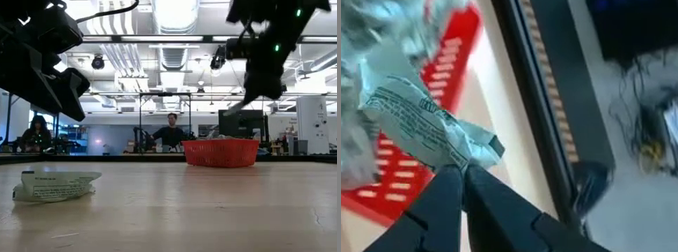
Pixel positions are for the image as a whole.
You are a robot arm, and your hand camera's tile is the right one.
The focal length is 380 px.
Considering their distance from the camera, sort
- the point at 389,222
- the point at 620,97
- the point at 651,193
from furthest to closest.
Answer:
the point at 651,193 > the point at 620,97 > the point at 389,222

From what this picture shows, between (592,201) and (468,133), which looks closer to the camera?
(468,133)

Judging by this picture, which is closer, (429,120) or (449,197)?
(449,197)

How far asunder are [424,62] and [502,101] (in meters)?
0.125

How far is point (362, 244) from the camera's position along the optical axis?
0.221 m

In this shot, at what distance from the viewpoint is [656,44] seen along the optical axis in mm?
2465

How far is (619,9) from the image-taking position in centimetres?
247.3

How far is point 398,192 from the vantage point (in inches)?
7.99

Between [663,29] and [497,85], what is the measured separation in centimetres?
231.2

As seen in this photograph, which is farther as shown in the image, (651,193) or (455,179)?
(651,193)

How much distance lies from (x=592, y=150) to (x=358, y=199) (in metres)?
2.144

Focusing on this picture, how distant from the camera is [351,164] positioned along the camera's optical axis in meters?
0.200

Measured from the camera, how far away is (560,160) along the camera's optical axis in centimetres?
38.4

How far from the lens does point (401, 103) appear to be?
120 millimetres

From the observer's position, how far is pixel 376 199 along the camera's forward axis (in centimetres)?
20.4

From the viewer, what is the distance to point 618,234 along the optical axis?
2.419m

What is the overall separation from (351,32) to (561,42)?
206.5 centimetres

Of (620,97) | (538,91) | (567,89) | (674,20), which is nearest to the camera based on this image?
(538,91)

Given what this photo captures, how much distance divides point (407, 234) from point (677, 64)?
3.461m

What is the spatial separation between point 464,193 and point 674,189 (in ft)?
11.270

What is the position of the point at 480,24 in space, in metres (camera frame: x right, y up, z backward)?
(-0.020, 0.067, -0.250)

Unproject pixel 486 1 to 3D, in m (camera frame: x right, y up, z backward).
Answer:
(-0.022, 0.116, -0.352)

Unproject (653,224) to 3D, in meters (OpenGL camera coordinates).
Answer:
(0.962, -0.681, -2.828)
